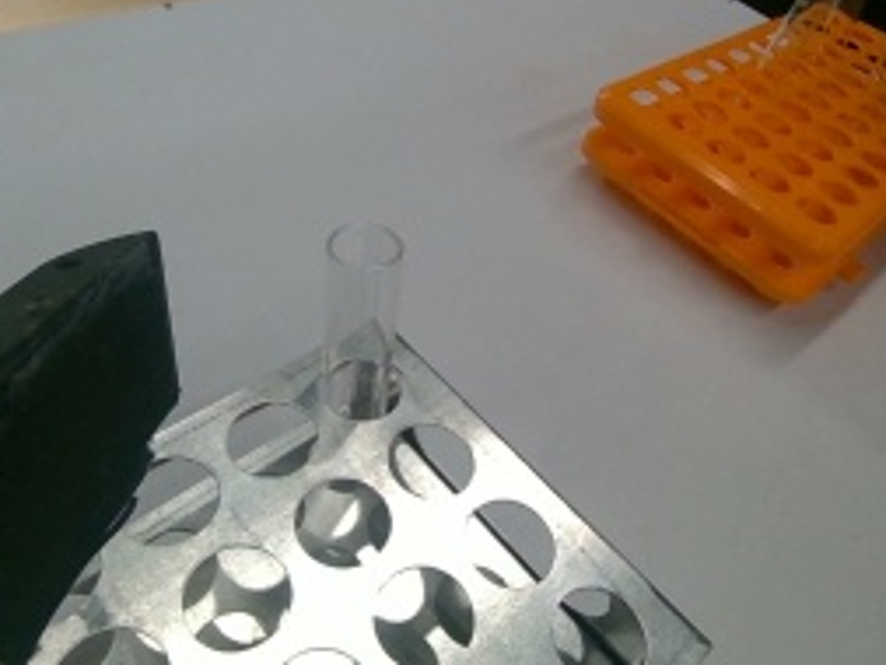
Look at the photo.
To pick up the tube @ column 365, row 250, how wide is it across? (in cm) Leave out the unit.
1.4
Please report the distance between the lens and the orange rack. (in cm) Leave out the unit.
33.9
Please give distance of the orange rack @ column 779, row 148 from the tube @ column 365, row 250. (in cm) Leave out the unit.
25.2
